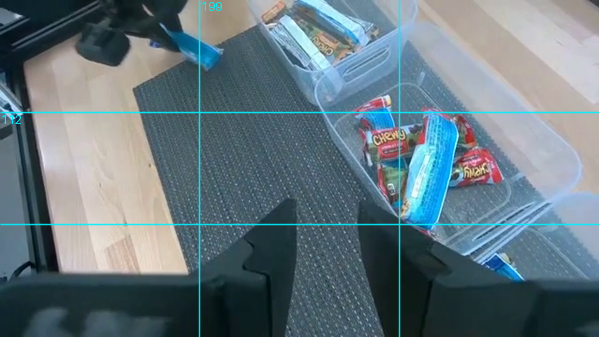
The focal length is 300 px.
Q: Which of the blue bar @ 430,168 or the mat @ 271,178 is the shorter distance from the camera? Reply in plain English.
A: Between the blue bar @ 430,168 and the mat @ 271,178, the one closer to the camera is the blue bar.
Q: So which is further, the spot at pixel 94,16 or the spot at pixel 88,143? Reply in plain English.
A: When the spot at pixel 94,16 and the spot at pixel 88,143 are compared by camera distance, the farther is the spot at pixel 94,16.
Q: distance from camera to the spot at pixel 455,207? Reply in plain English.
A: The distance from the camera to the spot at pixel 455,207 is 0.31 m.
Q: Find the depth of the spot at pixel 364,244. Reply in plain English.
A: Along the camera's viewing axis, the spot at pixel 364,244 is 0.10 m out.
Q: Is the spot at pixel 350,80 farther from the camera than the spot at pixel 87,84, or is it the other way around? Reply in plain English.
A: Of the two, the spot at pixel 350,80 and the spot at pixel 87,84, the farther is the spot at pixel 87,84.
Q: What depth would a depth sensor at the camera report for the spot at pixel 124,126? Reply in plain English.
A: The z-distance from the camera to the spot at pixel 124,126 is 0.41 m.
